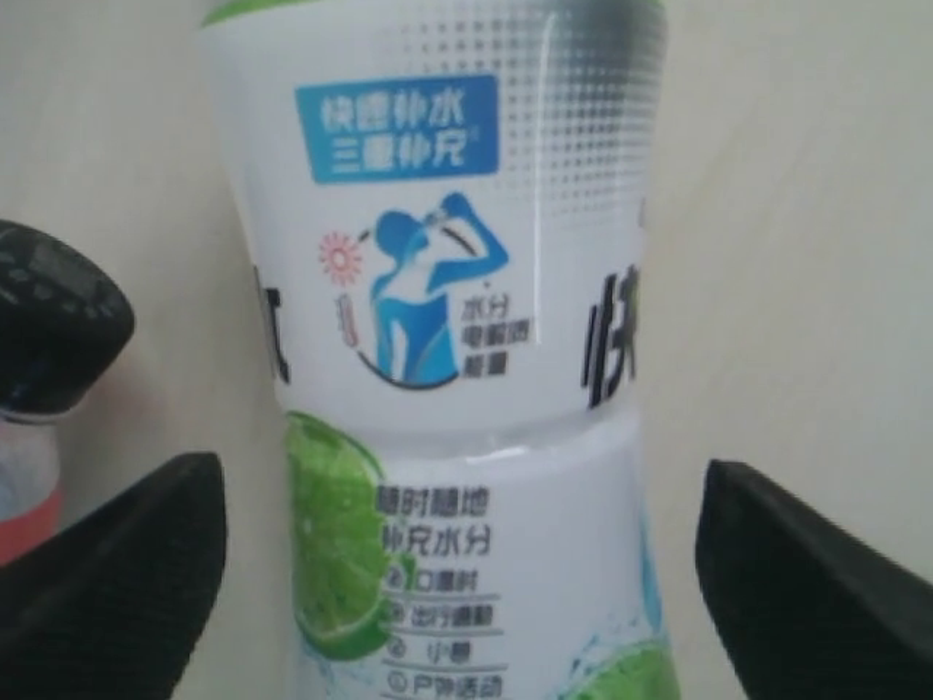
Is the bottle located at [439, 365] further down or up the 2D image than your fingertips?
Up
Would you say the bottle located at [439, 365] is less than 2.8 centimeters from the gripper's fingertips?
No
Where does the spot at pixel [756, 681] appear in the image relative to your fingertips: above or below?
Below
